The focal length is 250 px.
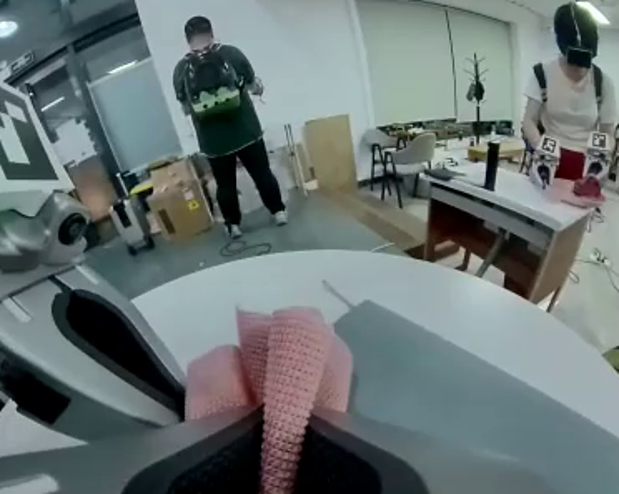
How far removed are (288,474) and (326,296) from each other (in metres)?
0.15

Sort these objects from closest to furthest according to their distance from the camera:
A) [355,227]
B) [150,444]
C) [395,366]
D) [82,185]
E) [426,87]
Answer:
1. [150,444]
2. [395,366]
3. [355,227]
4. [82,185]
5. [426,87]

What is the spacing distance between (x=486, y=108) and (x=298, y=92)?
3.63 metres

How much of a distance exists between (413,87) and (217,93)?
3175mm

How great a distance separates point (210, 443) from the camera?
0.187ft

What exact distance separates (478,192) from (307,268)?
3.004 feet

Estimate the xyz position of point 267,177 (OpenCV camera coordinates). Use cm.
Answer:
(-33.5, -57.0, 199.3)

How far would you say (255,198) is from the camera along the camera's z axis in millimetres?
2651

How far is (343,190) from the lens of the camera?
3.22 m

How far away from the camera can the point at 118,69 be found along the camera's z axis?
2156mm

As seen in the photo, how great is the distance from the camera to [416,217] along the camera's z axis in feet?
7.26

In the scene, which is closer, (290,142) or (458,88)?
(290,142)

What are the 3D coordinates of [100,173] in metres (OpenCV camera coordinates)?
(-2.560, -0.999, 2.496)

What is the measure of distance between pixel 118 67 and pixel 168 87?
74.8cm

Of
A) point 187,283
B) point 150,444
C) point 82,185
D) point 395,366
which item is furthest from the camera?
point 82,185

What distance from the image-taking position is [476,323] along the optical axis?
0.506 feet

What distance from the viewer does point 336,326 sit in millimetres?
156

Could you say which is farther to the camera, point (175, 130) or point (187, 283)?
point (175, 130)

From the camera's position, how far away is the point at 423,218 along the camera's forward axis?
235.4 cm

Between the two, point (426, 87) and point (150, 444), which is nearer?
point (150, 444)

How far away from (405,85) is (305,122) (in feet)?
5.49

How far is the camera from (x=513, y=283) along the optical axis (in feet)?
4.19

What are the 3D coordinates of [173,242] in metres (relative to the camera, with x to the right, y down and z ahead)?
(-1.342, -0.073, 2.284)
